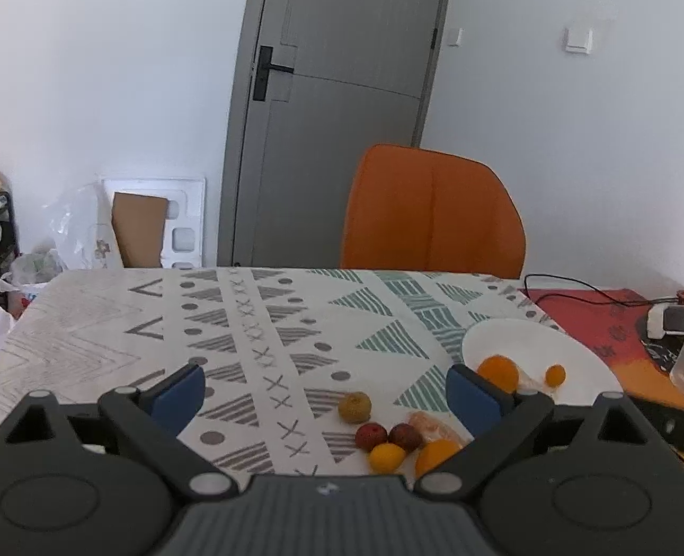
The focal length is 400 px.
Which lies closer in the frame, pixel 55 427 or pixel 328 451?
pixel 55 427

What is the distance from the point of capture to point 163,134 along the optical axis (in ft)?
4.645

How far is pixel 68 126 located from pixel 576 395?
180.1cm

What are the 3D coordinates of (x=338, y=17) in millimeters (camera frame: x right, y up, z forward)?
(-3, 1093, 1400)

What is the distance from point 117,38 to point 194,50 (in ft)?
1.091

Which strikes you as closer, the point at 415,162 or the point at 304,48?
the point at 415,162

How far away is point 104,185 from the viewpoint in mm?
1399

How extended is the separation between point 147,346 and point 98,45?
4.873 ft

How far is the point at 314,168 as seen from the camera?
66.67 inches

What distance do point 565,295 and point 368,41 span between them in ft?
4.527

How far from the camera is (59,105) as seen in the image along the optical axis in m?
1.186

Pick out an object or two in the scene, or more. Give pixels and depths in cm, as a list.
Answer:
- table [82,345]: 31.8 cm
- tablecloth [236,324]: 40.3 cm

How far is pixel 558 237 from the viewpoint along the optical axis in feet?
3.492

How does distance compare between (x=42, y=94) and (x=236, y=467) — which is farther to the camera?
(x=42, y=94)

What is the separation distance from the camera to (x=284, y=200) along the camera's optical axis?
1717 mm

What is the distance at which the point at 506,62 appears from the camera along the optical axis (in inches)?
47.26

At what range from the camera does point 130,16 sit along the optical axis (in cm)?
113.0

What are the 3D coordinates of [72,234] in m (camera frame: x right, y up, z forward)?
(-1.038, 0.167, 1.259)
